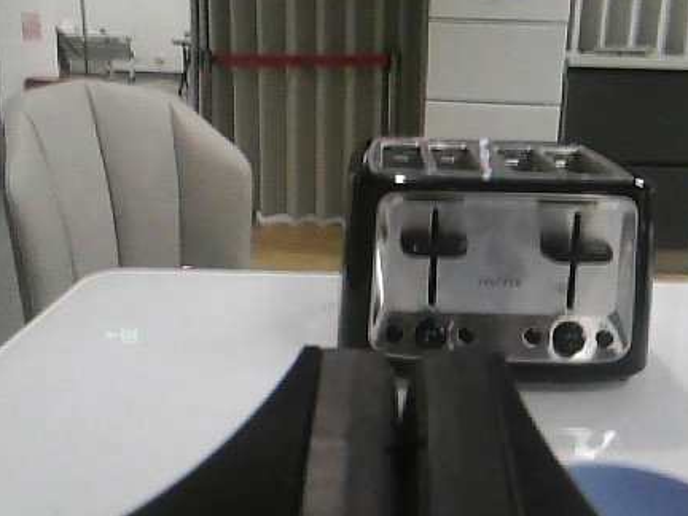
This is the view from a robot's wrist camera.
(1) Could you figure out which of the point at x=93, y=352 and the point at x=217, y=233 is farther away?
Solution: the point at x=217, y=233
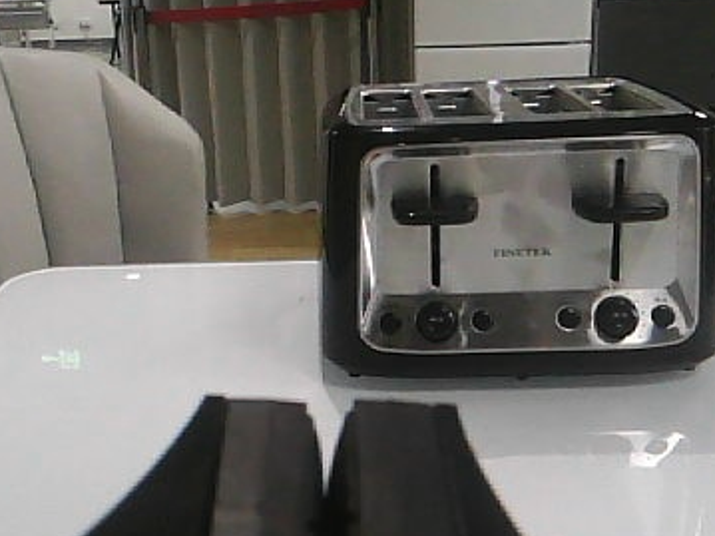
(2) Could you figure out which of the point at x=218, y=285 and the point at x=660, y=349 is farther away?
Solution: the point at x=218, y=285
